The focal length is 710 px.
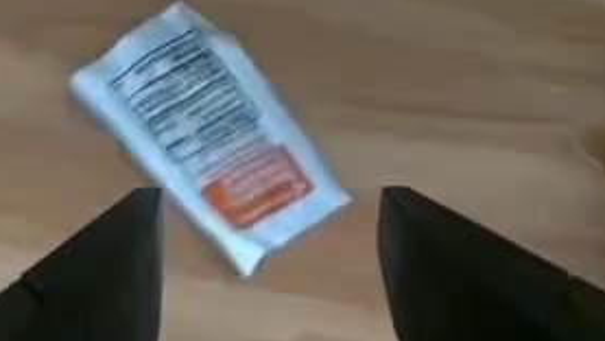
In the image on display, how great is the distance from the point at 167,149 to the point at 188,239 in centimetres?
2.5

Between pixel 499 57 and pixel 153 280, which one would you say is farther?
pixel 499 57

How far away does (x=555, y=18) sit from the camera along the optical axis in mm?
154

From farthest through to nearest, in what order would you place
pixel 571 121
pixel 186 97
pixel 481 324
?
1. pixel 571 121
2. pixel 186 97
3. pixel 481 324

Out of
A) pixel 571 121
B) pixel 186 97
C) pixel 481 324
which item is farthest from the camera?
pixel 571 121

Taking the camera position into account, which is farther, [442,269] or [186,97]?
[186,97]

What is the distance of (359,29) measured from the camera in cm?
14.7

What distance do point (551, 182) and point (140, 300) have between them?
0.121 meters

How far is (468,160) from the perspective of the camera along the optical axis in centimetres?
17.0

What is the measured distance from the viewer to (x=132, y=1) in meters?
0.134

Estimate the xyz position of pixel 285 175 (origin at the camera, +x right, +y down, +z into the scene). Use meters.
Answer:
(-0.004, 0.001, 0.161)

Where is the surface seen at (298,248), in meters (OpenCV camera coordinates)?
(-0.002, 0.018, 0.174)

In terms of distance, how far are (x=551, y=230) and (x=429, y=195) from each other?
0.116 ft

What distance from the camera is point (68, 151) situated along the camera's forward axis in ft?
0.489

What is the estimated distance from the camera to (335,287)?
0.184 meters

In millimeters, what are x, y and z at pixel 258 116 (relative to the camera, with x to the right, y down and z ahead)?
(-10, -12, 152)

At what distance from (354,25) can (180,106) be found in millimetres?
40

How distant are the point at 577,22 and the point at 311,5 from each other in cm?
5.8

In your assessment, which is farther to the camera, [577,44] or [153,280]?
[577,44]

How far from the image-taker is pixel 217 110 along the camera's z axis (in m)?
0.149

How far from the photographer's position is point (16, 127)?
0.470 ft

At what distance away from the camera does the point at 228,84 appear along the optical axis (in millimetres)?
147

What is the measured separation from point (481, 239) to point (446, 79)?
0.074 meters
